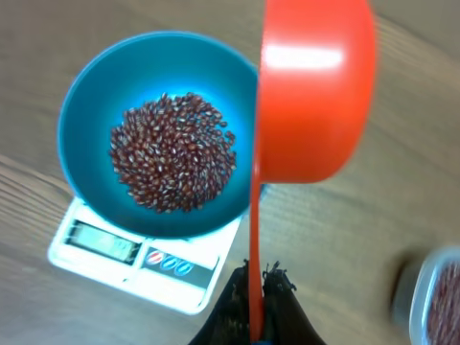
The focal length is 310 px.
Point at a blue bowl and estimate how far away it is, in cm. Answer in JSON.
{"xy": [174, 62], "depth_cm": 27.5}
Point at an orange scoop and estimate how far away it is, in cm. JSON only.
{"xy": [317, 68], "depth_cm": 8.4}
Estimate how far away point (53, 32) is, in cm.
32.9
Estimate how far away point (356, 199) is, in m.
0.36
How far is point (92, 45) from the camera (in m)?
0.34
